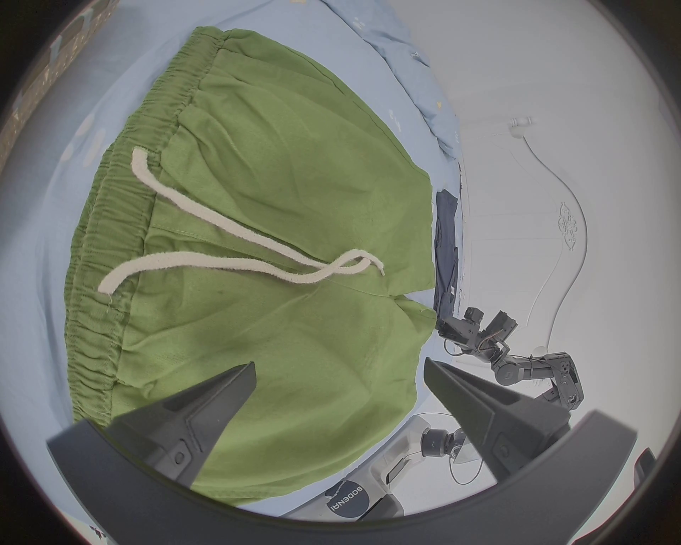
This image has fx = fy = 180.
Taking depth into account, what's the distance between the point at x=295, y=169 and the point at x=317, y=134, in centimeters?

3.9 cm.

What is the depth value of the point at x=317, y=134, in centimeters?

12.1 cm.

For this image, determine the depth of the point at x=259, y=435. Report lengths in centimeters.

9.7 cm.

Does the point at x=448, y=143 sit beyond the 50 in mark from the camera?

No.

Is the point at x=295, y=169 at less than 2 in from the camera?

No.

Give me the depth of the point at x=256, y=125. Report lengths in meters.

0.086 m.

